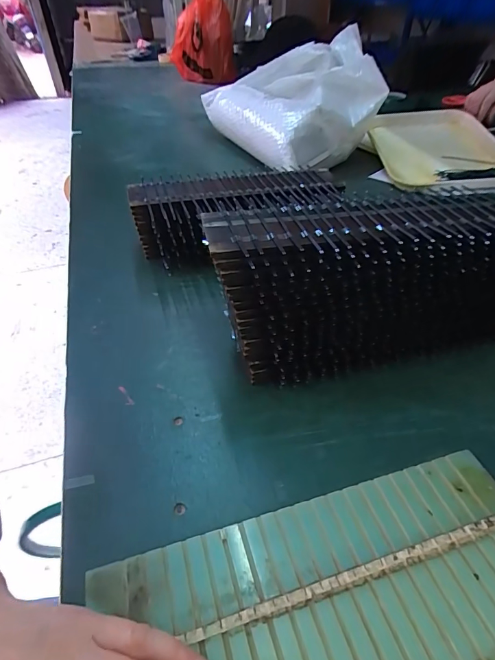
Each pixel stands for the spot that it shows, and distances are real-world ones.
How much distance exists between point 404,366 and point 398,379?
0.72 inches

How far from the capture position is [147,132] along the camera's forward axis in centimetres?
93.5

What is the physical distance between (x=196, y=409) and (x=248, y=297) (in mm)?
104

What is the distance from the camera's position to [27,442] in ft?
3.627

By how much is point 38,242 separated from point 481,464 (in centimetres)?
213.8

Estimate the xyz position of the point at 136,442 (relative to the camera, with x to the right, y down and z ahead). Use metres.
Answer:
(-0.085, 0.086, 0.293)

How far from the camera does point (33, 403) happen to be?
3.958 ft

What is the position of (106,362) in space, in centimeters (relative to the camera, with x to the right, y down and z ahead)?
(-12.9, 3.0, 35.0)

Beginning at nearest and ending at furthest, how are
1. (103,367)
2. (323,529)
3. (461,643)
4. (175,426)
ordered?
(461,643) < (323,529) < (175,426) < (103,367)

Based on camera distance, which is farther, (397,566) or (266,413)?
(266,413)

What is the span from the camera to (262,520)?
0.809ft

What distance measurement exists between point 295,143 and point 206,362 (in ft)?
1.506

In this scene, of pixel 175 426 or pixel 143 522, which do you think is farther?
pixel 175 426

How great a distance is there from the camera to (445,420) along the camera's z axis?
1.014ft

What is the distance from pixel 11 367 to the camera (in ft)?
4.356

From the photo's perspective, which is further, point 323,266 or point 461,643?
point 323,266

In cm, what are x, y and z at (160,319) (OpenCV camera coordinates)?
(-9.1, -1.1, 39.8)

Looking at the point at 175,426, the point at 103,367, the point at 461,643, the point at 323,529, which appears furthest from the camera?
the point at 103,367

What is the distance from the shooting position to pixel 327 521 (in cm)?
24.7

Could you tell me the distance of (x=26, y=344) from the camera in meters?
1.418

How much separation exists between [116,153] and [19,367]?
0.899 m

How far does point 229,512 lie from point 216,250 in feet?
0.576

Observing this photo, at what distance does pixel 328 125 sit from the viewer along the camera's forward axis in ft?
2.114
